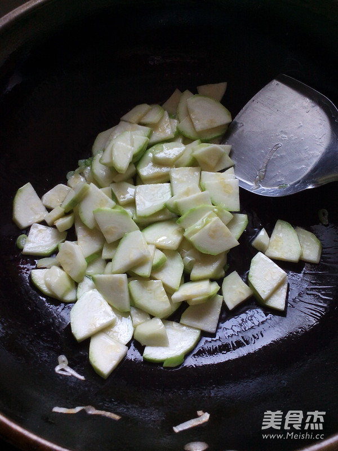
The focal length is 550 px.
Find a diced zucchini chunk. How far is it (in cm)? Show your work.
Pixel: (176, 343)
Opposite edges: (145, 359), (197, 328)
Span in pixels = √((197 − 145)² + (359 − 328)²) = 61 px
Physical span ≈ 4.7 cm
Distance from the camera = focal length × physical span ÷ span in pixels = 550 × 4.7 ÷ 61 = 42.4 cm
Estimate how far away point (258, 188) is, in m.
0.47
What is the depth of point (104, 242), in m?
0.46
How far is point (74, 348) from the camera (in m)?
0.42
